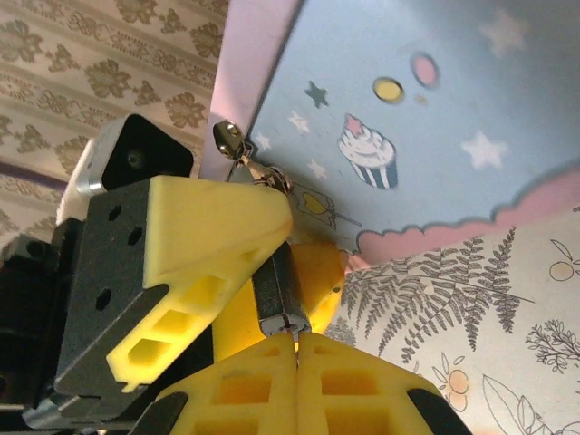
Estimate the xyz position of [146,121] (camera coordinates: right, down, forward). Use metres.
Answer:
(-0.068, -0.044, 0.163)

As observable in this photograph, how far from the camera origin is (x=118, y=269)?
8.8 cm

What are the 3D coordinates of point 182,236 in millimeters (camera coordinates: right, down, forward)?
(-27, 5, 86)

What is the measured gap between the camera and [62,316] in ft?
0.354

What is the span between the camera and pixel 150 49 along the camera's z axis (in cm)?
62.5

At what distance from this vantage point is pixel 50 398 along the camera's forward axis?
0.090 m

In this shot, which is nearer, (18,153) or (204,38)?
(18,153)

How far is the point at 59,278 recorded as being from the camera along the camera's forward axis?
114 mm

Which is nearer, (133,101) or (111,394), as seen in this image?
(111,394)

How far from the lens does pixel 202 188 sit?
0.095 m

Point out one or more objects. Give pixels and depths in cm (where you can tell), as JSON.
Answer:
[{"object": "thin key", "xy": [281, 294], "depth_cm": 9.3}, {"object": "box", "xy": [435, 109]}]

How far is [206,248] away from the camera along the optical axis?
85 millimetres

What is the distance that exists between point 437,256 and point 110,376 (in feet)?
0.553

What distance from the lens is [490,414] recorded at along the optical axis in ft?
0.475

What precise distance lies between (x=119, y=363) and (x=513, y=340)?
0.148 meters

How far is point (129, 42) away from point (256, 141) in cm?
63.9

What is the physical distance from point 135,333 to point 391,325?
6.53 inches

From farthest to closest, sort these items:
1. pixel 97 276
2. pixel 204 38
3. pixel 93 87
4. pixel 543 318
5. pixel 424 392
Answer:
pixel 204 38
pixel 93 87
pixel 543 318
pixel 97 276
pixel 424 392
